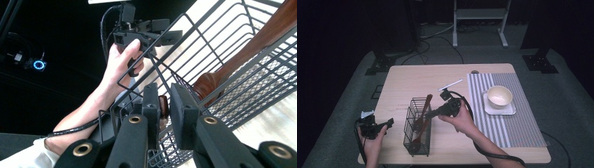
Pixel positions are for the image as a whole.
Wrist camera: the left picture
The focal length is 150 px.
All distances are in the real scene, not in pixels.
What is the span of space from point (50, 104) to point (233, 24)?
3.835 ft

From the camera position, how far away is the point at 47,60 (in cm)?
102.5

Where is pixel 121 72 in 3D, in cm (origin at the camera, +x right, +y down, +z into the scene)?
(-5.4, -2.2, 29.8)

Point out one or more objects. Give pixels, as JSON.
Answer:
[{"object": "slim brown wooden handle", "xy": [162, 106]}]

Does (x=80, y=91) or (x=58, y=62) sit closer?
(x=58, y=62)

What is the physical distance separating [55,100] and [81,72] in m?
0.269

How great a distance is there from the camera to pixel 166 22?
35.2cm

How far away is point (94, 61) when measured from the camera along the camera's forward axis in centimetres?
112.2

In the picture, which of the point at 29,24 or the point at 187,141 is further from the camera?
the point at 29,24

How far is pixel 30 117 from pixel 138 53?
1074 mm

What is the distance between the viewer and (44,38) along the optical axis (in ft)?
2.978

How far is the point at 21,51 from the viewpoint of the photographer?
3.002 feet

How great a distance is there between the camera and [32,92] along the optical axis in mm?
978

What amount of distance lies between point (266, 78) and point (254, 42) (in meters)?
0.134

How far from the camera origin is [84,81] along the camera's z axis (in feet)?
3.971

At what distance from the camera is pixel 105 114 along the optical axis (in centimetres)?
36.5

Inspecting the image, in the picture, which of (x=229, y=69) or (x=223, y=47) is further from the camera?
(x=223, y=47)

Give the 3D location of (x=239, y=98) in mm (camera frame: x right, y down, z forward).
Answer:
(136, 23, 225)
